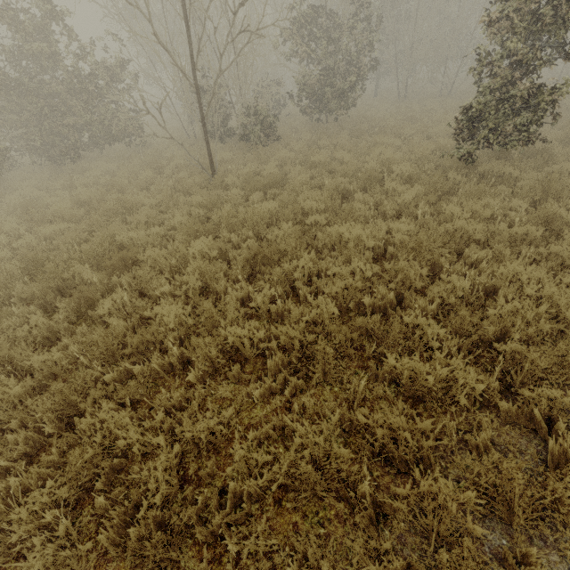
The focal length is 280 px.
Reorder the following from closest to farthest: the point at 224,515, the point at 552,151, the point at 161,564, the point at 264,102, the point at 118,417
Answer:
the point at 161,564 < the point at 224,515 < the point at 118,417 < the point at 552,151 < the point at 264,102

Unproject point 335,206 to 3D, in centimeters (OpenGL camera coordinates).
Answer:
(120, 188, -681)

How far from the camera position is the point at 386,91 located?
23859mm

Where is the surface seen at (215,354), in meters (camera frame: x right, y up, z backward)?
(-0.91, -0.92, -3.76)

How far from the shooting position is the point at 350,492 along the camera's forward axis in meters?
2.67

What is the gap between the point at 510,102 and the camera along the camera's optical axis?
6.85 meters

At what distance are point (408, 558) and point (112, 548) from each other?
2.37 metres

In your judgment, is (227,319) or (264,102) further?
(264,102)

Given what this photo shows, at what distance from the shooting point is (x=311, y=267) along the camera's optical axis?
482 centimetres

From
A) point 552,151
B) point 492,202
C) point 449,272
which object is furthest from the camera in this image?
point 552,151

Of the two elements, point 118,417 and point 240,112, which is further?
point 240,112

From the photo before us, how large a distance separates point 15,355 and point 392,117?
17.4m

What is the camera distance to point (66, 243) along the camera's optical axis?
7.07 m

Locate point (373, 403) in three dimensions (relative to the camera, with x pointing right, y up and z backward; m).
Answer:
(1.04, -1.39, -3.36)

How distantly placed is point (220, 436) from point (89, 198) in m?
9.49

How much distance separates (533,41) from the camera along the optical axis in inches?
250

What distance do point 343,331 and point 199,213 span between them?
5686mm

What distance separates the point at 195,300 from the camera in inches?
199

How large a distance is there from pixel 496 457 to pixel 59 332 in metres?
6.02

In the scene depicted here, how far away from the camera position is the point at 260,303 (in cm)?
449

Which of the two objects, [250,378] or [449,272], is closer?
[250,378]

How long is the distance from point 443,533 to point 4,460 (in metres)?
4.27

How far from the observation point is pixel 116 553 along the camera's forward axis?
7.83ft
